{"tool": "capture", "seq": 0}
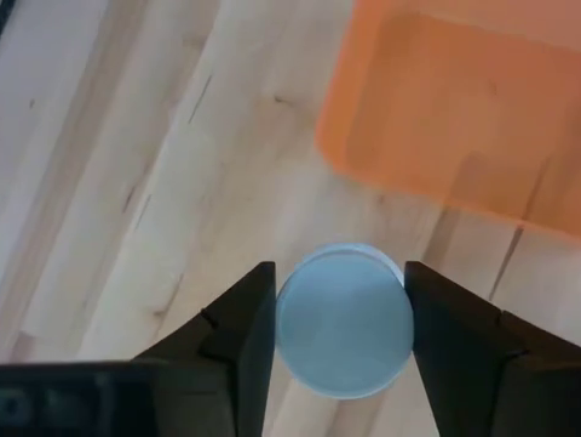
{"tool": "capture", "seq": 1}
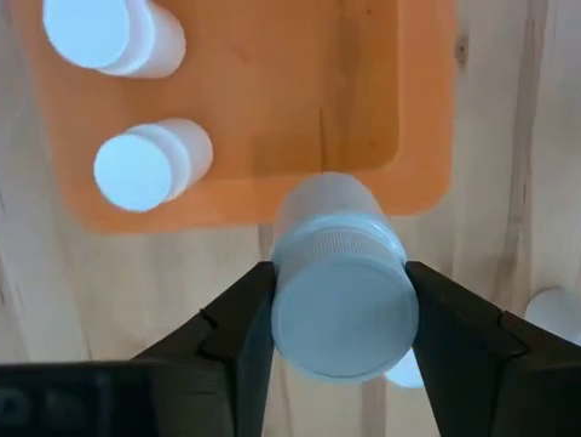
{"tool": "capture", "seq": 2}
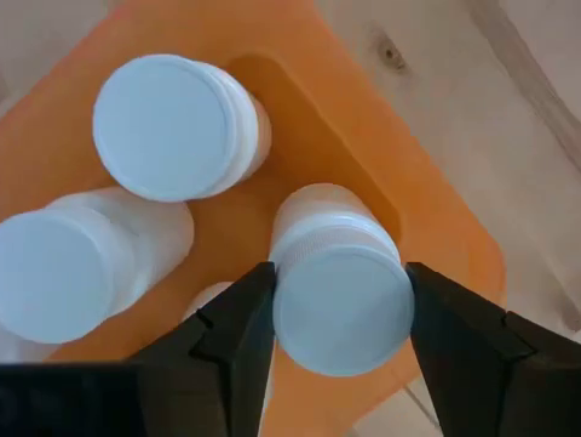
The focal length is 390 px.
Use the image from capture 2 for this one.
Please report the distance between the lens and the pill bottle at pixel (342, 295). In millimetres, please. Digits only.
96
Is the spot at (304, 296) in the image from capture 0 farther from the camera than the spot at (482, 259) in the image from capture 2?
no
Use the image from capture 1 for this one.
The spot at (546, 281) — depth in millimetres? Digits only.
262
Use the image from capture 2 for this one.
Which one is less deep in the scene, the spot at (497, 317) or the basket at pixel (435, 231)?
spot at (497, 317)
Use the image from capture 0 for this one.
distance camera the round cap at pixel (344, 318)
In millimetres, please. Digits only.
94
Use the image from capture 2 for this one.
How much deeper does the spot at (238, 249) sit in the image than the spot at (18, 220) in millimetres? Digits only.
72
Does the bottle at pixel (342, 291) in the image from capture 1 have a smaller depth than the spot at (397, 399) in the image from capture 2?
yes
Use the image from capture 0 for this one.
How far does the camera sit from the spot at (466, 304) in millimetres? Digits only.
77
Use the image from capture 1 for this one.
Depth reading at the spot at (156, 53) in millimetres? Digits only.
192
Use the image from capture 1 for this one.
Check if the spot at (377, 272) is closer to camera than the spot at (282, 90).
yes
